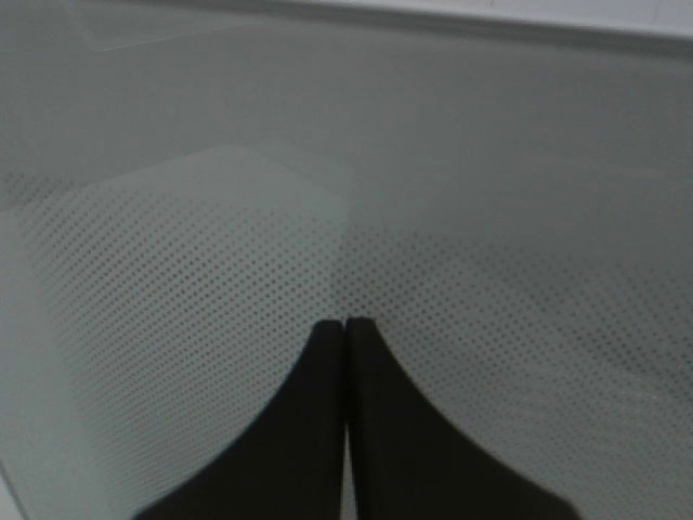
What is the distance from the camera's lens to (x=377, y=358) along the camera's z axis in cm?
9.8

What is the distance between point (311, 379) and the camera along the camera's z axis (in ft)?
0.298

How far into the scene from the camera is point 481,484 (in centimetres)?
6.2

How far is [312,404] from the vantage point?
0.273ft

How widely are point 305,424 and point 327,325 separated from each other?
0.123ft

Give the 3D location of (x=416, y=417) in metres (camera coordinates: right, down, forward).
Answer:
(0.011, 0.027, 0.079)

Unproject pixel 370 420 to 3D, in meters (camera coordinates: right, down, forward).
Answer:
(0.004, 0.027, 0.078)

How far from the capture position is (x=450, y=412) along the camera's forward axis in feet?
0.588

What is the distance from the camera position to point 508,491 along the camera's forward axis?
0.060 m

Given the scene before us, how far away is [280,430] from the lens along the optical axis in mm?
76

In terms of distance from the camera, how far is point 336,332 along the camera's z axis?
0.361 ft

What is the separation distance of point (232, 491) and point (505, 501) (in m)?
0.031

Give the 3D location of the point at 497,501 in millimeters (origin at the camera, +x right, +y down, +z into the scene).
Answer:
(16, 28, 58)

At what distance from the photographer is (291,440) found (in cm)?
7.4
